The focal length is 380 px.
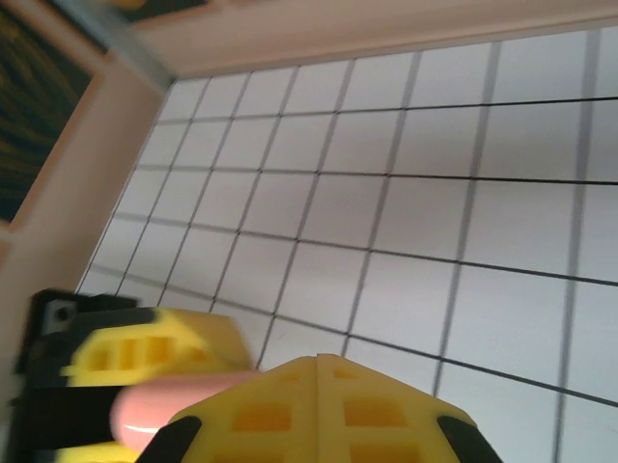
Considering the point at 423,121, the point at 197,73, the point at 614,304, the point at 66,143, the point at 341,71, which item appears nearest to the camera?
the point at 614,304

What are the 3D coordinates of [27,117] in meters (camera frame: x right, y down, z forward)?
(-0.466, -0.196, 0.626)

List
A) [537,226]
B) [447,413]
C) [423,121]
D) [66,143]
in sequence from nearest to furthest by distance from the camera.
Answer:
[447,413] → [537,226] → [423,121] → [66,143]

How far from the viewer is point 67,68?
667 mm

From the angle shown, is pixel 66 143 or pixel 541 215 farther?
pixel 66 143

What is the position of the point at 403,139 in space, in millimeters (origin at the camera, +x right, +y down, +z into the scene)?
(121, -123, 486)

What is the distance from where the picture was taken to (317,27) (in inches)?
23.08

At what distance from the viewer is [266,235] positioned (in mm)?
522

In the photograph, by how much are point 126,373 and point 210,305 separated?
40.0cm

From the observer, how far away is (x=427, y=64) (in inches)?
20.24

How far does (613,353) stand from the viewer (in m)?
0.315

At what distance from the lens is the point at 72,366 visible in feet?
0.440

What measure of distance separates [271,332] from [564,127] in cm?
39.8

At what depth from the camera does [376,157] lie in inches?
19.41

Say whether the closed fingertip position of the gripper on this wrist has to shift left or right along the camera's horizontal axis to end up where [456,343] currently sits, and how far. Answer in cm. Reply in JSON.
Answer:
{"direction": "right", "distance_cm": 14.2}

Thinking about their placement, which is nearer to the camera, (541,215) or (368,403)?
(368,403)

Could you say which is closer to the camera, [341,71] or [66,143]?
[341,71]

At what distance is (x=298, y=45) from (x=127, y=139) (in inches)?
15.64

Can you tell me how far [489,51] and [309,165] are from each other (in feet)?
0.889

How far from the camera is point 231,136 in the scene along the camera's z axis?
63.6 centimetres

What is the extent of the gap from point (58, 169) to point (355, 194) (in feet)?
1.776

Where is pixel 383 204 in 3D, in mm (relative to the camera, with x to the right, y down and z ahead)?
(91, -38, 463)

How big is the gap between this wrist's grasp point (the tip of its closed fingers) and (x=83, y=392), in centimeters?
10.8

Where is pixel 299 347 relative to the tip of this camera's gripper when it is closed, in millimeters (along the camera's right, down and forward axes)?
(-12, 95, 346)

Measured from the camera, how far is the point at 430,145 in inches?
18.34

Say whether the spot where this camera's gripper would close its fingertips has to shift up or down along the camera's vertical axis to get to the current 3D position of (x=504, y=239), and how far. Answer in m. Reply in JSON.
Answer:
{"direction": "up", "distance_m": 0.030}

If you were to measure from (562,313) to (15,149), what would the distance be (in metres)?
0.788
